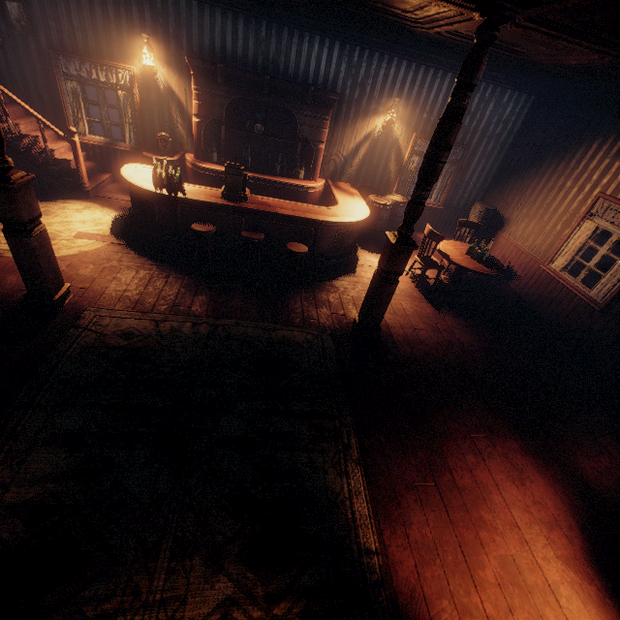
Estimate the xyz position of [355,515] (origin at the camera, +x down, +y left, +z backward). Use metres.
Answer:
(1.89, -0.41, -2.85)

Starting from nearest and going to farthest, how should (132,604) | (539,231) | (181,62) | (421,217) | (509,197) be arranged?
1. (132,604)
2. (181,62)
3. (539,231)
4. (509,197)
5. (421,217)

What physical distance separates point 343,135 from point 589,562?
8.44 m

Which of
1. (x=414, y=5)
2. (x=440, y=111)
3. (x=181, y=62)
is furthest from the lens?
(x=440, y=111)

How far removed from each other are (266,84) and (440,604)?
8346mm

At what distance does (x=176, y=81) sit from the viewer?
22.1 feet

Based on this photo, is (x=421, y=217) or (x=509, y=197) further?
(x=421, y=217)

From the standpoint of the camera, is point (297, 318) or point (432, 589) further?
point (297, 318)

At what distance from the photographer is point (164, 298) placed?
472cm

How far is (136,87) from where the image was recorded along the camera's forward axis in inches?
263

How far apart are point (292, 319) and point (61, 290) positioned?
3.16m

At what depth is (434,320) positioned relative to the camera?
577cm

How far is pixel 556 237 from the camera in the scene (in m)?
6.66

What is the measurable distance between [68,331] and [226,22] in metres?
6.63

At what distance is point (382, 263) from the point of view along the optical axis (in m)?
4.29

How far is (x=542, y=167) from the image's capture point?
7.16 m

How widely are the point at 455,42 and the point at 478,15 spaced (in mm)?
2705

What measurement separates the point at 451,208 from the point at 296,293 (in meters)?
6.24

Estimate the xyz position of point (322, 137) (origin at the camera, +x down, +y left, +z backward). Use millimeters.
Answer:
(-4070, -285, -7297)

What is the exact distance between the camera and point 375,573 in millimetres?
2549

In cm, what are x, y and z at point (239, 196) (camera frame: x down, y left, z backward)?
(-212, 131, -576)

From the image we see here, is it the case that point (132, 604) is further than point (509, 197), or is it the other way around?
point (509, 197)

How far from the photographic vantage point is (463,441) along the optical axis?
3785 mm
